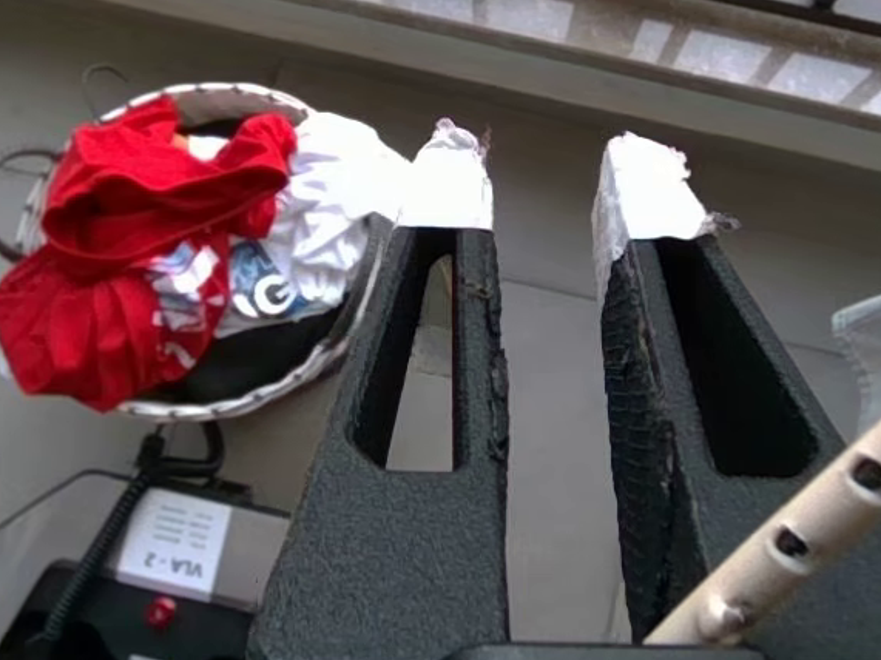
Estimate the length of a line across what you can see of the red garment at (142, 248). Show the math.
Actual span ≈ 19.2 cm
Edges: (48, 198), (225, 293)
Span in pixels = √((225 − 48)² + (293 − 198)²) = 201 px
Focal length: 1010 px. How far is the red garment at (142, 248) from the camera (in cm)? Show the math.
Distance from the camera = focal length × actual span / span in pixels = 1010 × 19.2 / 201 = 96.5 cm
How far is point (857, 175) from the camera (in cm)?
135.9
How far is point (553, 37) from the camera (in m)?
1.158
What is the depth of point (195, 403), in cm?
102.7
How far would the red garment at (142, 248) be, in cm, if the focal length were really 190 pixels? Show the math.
Distance from the camera = focal length × actual span / span in pixels = 190 × 19.2 / 201 = 18.1 cm
